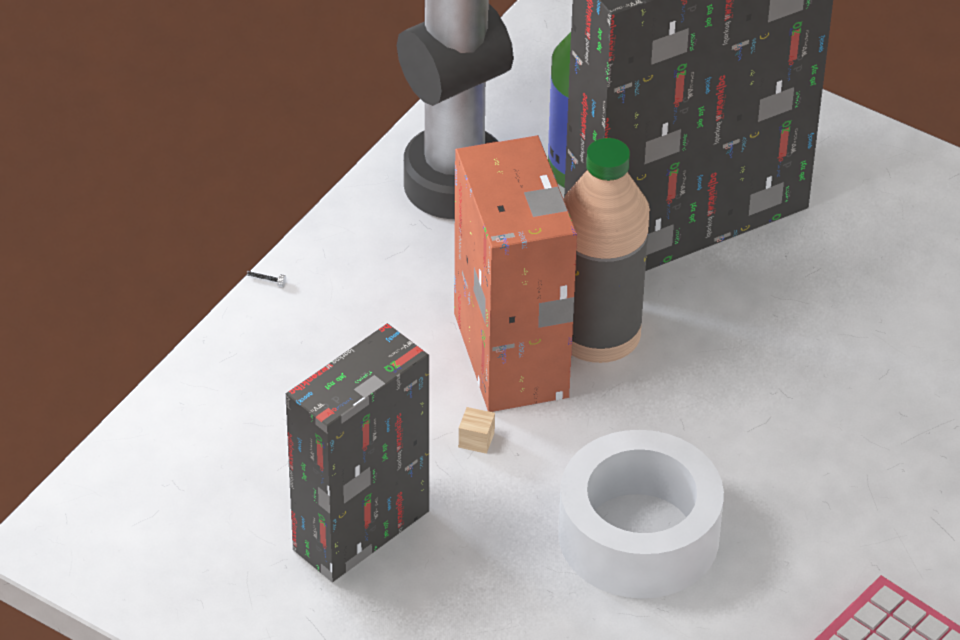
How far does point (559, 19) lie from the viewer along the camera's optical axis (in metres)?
2.645

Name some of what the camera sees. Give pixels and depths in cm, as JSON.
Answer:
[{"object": "bolt", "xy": [279, 279], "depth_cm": 242.5}, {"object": "bottle", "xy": [608, 255], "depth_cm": 230.0}]

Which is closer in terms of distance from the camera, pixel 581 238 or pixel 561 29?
pixel 581 238

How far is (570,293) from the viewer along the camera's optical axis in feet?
7.467

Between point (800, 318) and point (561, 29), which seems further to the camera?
point (561, 29)

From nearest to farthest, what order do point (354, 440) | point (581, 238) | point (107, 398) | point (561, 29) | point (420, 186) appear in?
point (354, 440) → point (581, 238) → point (420, 186) → point (561, 29) → point (107, 398)

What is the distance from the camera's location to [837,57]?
12.925 feet

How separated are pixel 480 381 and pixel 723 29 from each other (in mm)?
309

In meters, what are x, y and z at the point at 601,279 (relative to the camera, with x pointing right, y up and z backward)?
(0.087, 0.029, -2.318)

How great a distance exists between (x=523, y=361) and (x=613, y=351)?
0.090 metres

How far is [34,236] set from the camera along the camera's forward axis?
371.2 cm

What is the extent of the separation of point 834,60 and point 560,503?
1.795m

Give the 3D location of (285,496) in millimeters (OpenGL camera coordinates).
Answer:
(-137, -125, -2289)

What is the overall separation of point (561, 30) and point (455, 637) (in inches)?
24.81

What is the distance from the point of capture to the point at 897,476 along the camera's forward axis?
230.8cm

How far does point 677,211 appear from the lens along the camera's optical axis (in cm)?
241.7

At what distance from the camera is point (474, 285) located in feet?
7.580

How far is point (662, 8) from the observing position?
225.6 cm
